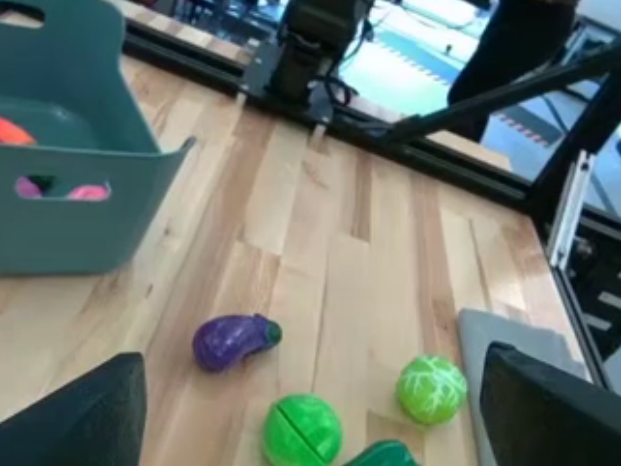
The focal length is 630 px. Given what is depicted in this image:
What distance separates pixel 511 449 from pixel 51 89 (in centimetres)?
59.9

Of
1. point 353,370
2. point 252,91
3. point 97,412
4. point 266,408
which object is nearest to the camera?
point 97,412

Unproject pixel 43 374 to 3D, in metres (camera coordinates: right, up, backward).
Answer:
(-0.167, -0.088, -0.373)

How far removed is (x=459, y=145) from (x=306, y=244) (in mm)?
436

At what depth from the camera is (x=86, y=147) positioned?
0.582 m

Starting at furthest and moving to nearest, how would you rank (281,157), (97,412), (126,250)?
(281,157) → (126,250) → (97,412)

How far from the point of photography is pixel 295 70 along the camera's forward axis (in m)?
0.797

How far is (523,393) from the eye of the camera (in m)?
0.092

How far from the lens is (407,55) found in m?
3.840

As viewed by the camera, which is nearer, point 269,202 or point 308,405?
point 308,405

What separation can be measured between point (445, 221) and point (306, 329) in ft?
1.048

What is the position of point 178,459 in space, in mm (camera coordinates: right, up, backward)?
(-79, -136, -365)

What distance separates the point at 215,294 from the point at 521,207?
529 mm

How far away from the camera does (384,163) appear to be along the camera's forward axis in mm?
832

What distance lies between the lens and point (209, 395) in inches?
16.31

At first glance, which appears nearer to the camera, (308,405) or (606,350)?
(308,405)

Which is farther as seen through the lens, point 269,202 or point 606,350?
point 606,350

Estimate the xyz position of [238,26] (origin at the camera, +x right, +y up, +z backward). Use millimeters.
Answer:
(-345, 972, -2987)

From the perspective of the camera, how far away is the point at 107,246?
437 millimetres

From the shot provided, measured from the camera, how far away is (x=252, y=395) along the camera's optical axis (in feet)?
1.410

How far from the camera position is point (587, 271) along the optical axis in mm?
914

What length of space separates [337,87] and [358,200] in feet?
0.784

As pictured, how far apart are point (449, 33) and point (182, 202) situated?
3533 mm
